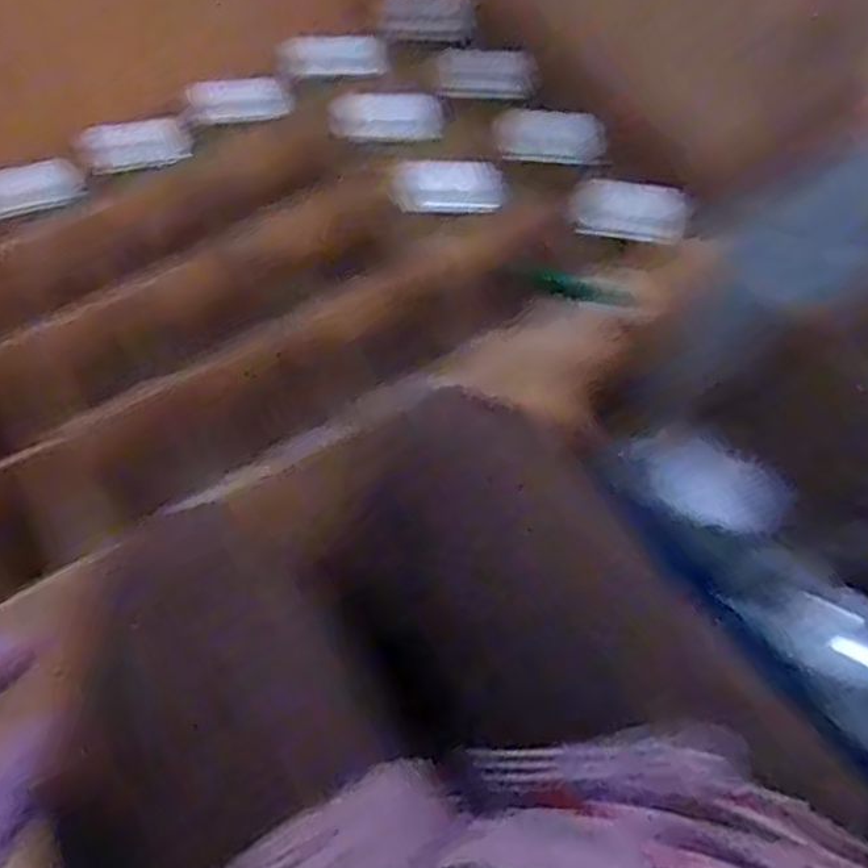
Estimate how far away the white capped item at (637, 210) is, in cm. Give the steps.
Edges: (569, 204), (688, 219)
True size ≈ 9.9 cm
Size in the image = √((688 − 569)² + (219 − 204)²) = 120 px
Focal length ≈ 800 px
Depth = focal length × true size ÷ size in the image = 800 × 9.9 ÷ 120 = 66.0 cm
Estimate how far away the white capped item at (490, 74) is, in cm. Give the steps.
Edges: (434, 72), (535, 76)
True size ≈ 9.9 cm
Size in the image = √((535 − 434)² + (76 − 72)²) = 101 px
Depth = focal length × true size ÷ size in the image = 800 × 9.9 ÷ 101 = 78.4 cm
